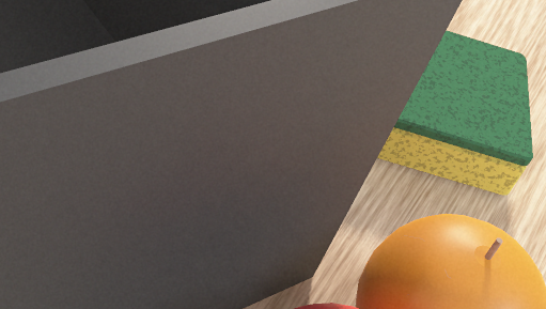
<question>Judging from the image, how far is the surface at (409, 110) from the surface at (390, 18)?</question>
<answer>Roughly 17.7 cm.</answer>
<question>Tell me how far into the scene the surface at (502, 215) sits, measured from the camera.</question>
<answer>Roughly 56.0 cm.</answer>
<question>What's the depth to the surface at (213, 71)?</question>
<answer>Roughly 33.2 cm.</answer>
